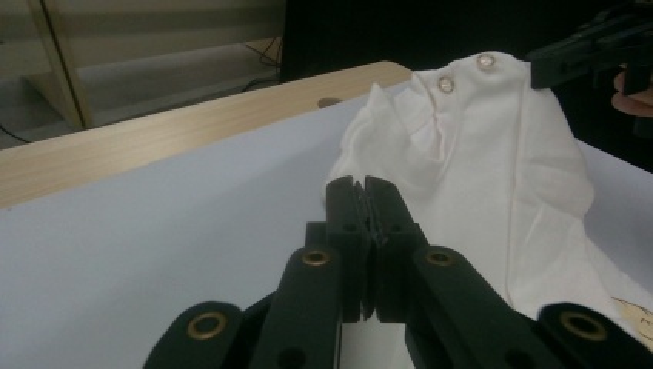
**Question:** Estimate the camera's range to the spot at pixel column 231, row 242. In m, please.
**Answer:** Estimated at 0.233 metres.

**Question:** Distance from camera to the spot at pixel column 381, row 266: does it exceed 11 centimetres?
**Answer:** no

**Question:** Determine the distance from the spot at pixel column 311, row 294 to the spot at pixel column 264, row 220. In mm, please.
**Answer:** That's roughly 197 millimetres.

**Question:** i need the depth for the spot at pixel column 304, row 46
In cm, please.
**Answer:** 127.2 centimetres, roughly.

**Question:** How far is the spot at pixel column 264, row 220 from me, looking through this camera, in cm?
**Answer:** It's 25.4 centimetres away.

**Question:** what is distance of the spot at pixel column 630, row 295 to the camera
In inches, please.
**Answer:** 10.7 inches from the camera.

